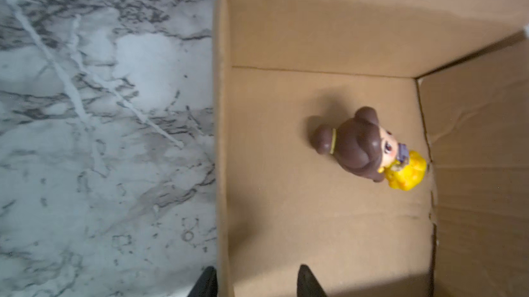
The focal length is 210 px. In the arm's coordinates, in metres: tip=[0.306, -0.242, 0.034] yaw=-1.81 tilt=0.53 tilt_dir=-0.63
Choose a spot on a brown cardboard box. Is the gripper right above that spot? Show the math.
Brown cardboard box: at (337, 36)
Where the gripper would land: (243, 254)
Error right in the picture ≈ 0.038 m
Error up in the picture ≈ 0.103 m
Picture right, in the arm's axes = (cos(yaw), sin(yaw)) = (cos(-1.81), sin(-1.81)) = (-0.237, -0.972)
Picture up, in the arm's axes = (-sin(yaw), cos(yaw)) = (0.972, -0.237)
Move = error right × picture right + error up × picture up = 0.038 × (-0.237, -0.972) + 0.103 × (0.972, -0.237) = (0.091, -0.061) m
New position = tip + move = (0.306, -0.242) + (0.091, -0.061) = (0.397, -0.303) m
Length of the move = √(0.091² + (-0.061)²) = 0.110 m
Lined up (within 0.02 m)? 0.110 ≥ 0.02, so no
